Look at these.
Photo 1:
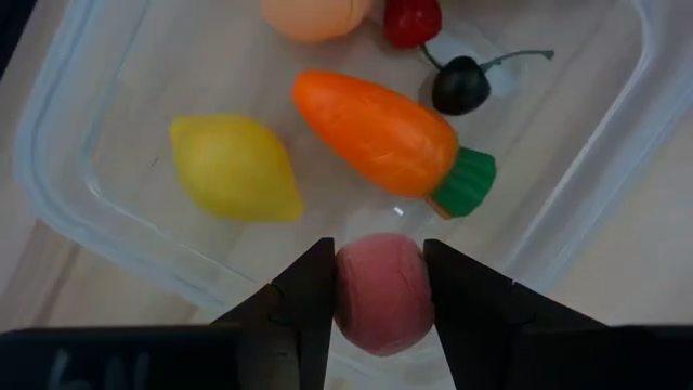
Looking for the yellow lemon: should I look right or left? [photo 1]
left
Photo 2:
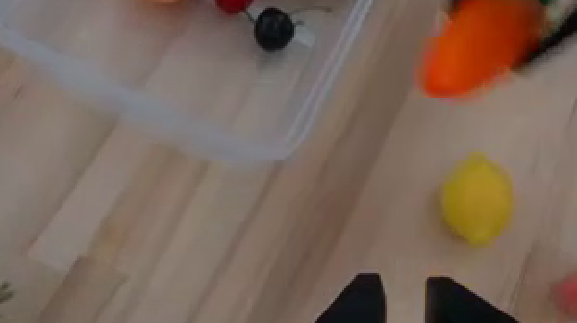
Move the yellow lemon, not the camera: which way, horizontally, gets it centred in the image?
left
